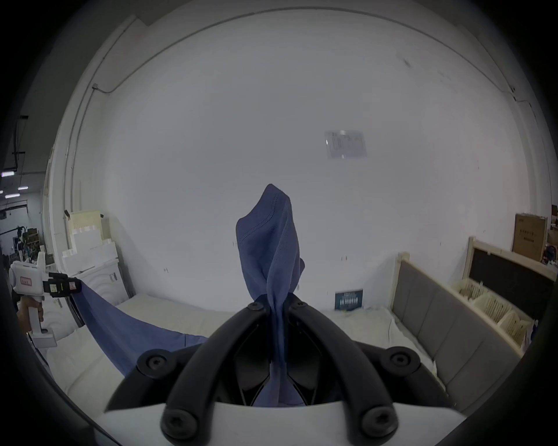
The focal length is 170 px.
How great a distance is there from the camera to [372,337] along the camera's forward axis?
0.57m

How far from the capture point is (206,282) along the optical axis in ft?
3.23

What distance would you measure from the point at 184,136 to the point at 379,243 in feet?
4.54

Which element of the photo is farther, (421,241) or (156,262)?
(156,262)

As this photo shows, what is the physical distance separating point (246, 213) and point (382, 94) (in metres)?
1.15

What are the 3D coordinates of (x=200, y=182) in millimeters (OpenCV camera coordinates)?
(-480, -249, 914)

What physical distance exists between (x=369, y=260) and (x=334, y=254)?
0.698 ft

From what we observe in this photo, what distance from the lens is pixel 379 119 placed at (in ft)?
2.38

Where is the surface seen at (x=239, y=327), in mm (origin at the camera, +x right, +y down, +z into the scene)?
(-18, 49, 66)

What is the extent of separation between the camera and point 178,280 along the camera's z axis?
1.03m

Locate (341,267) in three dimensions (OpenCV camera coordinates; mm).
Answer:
(351, 247, 862)

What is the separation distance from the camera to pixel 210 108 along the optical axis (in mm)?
847

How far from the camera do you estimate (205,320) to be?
840 millimetres

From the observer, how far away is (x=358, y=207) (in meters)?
0.81

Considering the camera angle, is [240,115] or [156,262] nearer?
[240,115]

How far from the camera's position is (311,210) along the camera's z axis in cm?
84.9

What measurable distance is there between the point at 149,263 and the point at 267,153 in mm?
1245

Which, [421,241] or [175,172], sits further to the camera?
[175,172]

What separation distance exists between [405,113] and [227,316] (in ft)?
5.69

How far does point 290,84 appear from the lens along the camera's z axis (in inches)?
30.21

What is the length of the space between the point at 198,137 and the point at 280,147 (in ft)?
1.79
